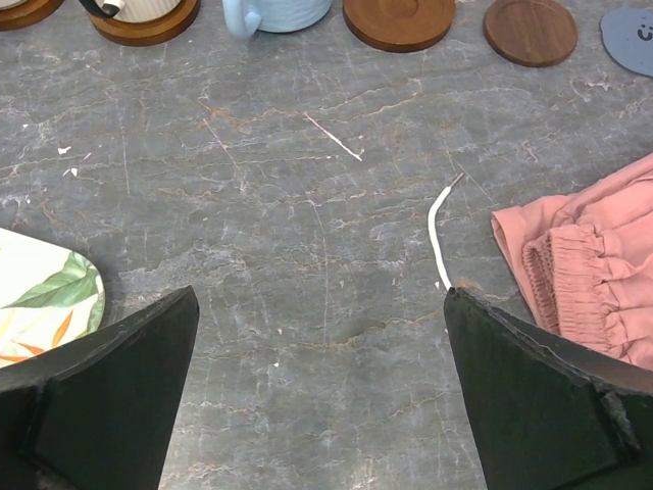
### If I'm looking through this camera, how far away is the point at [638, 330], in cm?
Approximately 28.1 centimetres.

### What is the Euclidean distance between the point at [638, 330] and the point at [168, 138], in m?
About 0.380 metres apart.

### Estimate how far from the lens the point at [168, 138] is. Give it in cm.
38.0 centimetres, roughly.

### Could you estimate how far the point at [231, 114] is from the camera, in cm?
About 39.0 centimetres.

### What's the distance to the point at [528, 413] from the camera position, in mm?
90 millimetres or so.

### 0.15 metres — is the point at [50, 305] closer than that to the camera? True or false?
False

